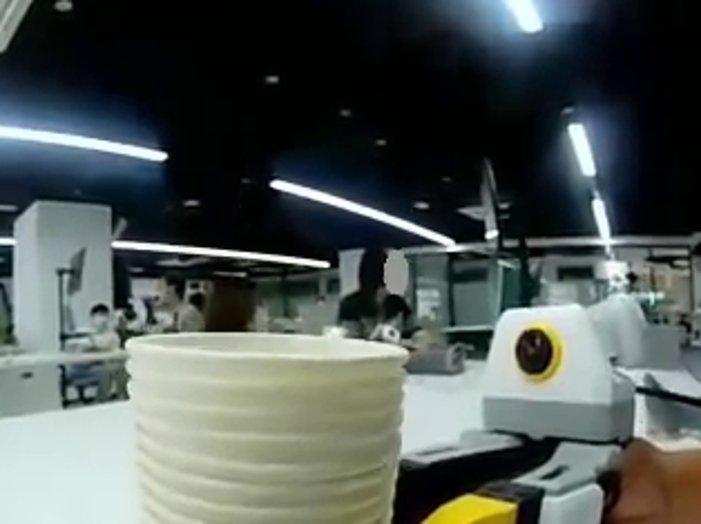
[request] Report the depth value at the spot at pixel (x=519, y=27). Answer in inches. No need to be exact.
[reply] 98 inches.
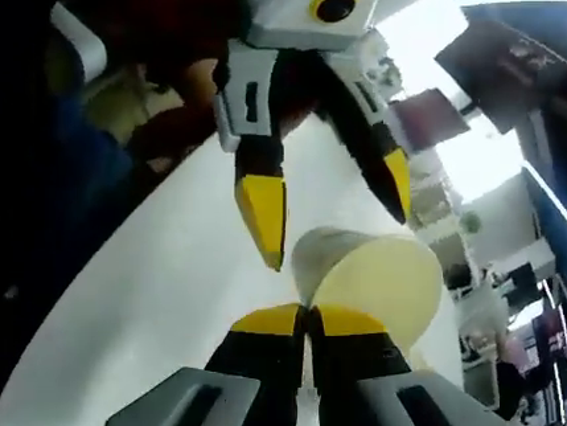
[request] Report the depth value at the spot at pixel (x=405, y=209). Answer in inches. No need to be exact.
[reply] 7 inches.
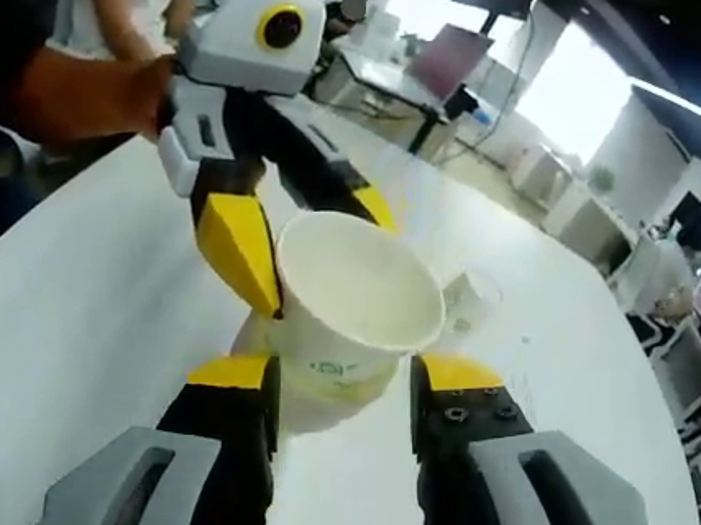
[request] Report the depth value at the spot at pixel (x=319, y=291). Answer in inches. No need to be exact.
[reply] 5 inches.
